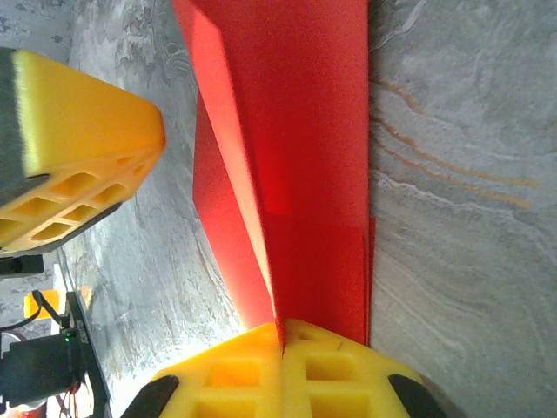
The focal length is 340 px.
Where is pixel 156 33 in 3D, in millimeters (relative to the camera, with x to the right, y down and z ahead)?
(-74, -106, 203)

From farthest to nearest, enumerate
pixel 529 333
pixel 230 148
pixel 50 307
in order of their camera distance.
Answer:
1. pixel 50 307
2. pixel 230 148
3. pixel 529 333

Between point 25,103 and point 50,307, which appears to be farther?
point 50,307

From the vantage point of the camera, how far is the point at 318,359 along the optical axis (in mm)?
71

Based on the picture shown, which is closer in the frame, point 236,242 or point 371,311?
point 371,311

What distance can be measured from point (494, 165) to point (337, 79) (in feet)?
0.14

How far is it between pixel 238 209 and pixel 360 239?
2.04 inches

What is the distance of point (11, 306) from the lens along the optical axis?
1.972 feet

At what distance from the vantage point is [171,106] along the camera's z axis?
0.602 ft

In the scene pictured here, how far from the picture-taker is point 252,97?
0.10 metres

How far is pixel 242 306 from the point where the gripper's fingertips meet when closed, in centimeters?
3.4

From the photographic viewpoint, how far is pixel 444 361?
0.07 m

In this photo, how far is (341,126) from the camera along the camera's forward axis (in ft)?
0.27

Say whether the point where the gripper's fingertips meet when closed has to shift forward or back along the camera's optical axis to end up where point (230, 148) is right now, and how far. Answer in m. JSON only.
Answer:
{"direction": "forward", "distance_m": 0.019}

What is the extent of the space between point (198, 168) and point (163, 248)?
6.7 centimetres

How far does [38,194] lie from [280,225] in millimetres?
67

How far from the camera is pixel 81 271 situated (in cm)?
40.6

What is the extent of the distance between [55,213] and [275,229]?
7.0cm

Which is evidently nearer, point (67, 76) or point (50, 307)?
point (67, 76)

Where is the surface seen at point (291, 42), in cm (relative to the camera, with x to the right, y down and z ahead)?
(0.3, -4.5, 9.1)

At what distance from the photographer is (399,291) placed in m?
0.08

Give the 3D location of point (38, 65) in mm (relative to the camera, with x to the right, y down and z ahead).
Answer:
(-64, -38, 89)

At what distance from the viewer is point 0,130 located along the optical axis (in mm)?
85

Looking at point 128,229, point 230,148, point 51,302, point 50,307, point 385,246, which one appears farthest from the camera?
point 51,302

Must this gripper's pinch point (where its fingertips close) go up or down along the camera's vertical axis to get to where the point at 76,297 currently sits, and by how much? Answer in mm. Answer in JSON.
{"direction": "down", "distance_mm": 78}

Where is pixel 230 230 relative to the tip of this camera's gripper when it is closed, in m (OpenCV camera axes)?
(-0.019, -0.028, 0.033)

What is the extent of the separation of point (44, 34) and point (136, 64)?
1.356 ft
